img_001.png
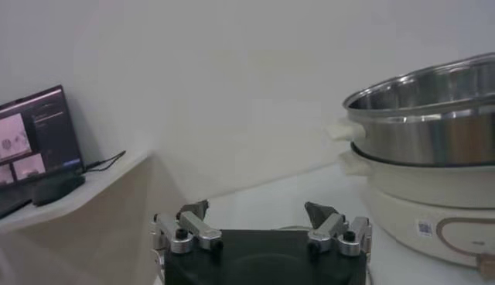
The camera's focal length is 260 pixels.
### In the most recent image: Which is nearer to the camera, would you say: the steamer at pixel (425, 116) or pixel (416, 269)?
steamer at pixel (425, 116)

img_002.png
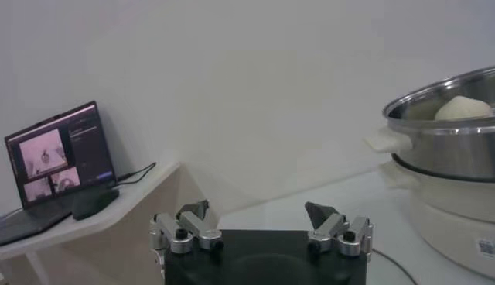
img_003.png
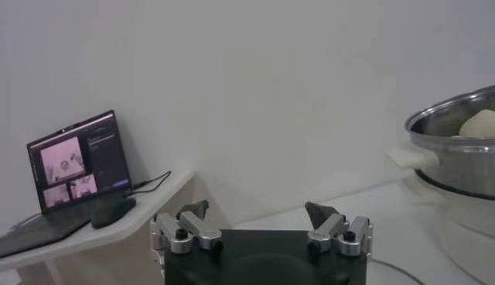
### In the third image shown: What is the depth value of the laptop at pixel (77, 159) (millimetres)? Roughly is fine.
788

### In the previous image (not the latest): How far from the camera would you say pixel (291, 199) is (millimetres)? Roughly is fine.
719

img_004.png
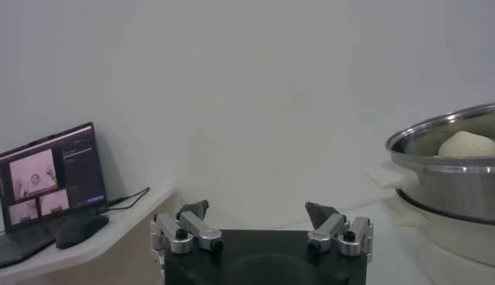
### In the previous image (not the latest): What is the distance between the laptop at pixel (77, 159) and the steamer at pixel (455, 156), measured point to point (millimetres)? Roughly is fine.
923

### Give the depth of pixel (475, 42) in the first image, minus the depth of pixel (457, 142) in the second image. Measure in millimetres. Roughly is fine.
345

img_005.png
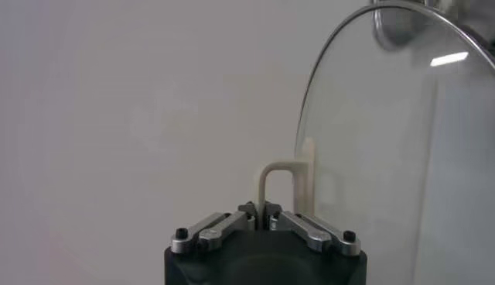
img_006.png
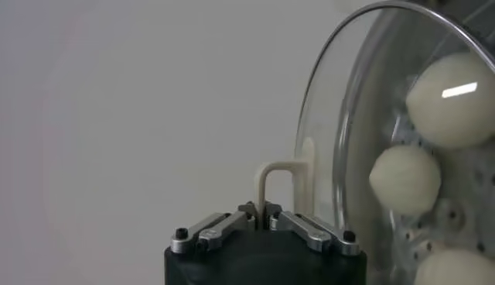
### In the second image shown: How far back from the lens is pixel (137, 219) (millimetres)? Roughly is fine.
838

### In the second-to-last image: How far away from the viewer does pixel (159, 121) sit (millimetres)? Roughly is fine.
607

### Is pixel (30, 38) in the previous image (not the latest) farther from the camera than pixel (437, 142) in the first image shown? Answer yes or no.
yes

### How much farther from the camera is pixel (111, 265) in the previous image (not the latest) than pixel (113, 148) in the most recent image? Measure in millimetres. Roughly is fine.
122

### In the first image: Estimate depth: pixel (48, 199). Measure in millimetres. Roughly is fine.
491

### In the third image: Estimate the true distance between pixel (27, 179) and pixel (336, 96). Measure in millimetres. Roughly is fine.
1059

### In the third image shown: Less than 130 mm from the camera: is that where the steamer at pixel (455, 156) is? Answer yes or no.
no

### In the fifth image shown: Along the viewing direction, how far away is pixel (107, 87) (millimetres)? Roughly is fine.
618

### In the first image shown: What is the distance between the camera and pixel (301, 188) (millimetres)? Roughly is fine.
661

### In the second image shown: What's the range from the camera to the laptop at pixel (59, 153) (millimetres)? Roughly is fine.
770

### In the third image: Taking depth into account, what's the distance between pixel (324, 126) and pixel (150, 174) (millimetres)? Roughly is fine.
549

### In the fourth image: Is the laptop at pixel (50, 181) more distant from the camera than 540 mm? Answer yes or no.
yes

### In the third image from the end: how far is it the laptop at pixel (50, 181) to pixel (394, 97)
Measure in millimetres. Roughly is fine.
987

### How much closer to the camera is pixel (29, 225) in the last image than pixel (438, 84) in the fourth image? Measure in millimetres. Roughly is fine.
119

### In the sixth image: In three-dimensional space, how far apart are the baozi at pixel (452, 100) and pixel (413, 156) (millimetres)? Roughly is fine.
74

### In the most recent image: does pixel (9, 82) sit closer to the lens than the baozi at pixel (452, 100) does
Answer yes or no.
no

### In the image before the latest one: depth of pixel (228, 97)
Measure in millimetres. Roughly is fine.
586

